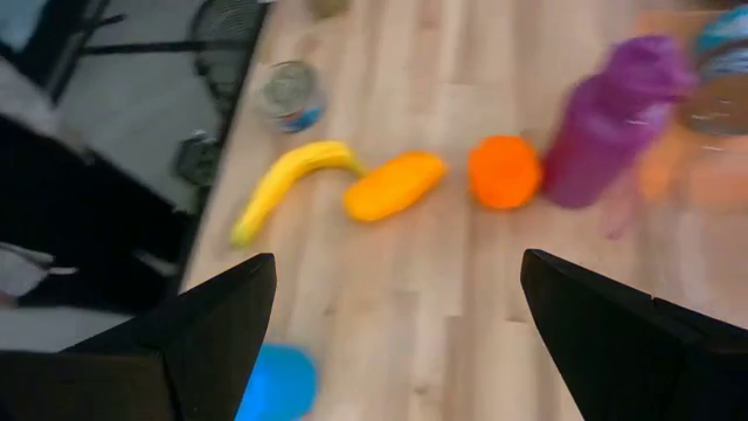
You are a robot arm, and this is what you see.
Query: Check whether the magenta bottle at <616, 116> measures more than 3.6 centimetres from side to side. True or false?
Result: True
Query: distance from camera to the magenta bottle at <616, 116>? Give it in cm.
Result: 26.5 centimetres
